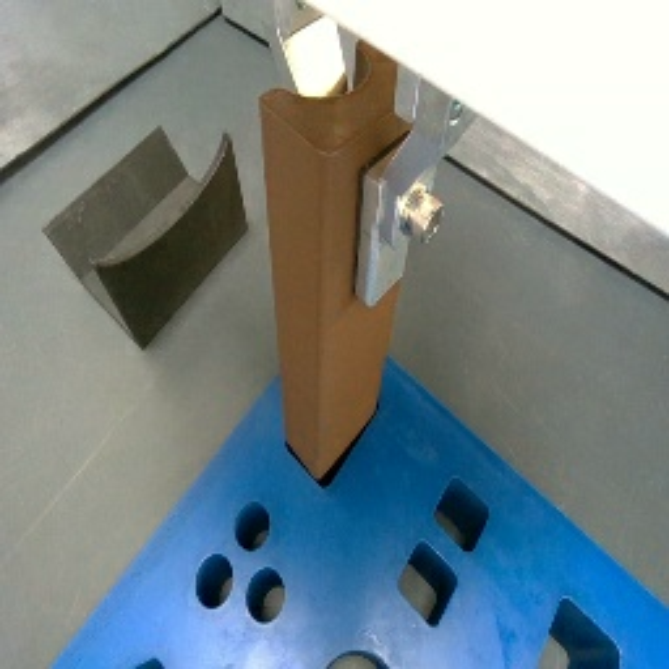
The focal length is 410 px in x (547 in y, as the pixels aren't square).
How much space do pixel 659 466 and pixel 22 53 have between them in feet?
1.949

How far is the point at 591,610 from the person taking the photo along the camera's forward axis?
0.194 m

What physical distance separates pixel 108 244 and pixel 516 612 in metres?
0.357

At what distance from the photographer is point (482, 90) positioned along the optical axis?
0.234 ft

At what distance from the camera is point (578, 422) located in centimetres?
28.6

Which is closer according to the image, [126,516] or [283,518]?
[283,518]

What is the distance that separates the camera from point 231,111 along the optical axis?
0.438m

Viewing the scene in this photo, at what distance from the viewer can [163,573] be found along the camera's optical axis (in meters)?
0.205

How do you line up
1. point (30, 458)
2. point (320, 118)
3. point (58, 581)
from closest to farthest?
1. point (320, 118)
2. point (58, 581)
3. point (30, 458)

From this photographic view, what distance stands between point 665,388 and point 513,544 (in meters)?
0.182

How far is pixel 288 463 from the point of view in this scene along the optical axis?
0.745ft

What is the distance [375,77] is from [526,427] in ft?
0.757

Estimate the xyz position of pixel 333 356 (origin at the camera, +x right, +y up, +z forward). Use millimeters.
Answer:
(3, -6, 167)

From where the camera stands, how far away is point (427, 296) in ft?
1.093

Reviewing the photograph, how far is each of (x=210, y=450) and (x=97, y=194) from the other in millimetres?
197

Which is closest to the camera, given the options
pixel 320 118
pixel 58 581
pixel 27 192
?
pixel 320 118

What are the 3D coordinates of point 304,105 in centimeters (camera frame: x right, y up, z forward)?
(-0.6, 5.0, 11.7)

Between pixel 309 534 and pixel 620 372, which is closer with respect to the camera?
pixel 309 534

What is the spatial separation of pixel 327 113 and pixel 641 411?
0.296 m

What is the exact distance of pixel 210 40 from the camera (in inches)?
19.54

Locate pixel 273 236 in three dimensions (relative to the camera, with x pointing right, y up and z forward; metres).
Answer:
(-0.019, 0.027, 0.146)

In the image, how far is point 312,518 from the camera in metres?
0.215

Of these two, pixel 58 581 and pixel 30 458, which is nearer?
pixel 58 581
